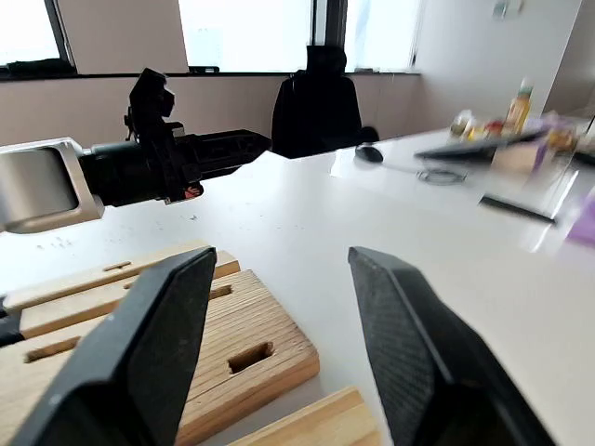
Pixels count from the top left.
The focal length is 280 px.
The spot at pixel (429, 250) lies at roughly 40.7 centimeters from the camera.
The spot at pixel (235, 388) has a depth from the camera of 19.9 centimeters.
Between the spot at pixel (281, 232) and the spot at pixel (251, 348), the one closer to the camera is the spot at pixel (251, 348).
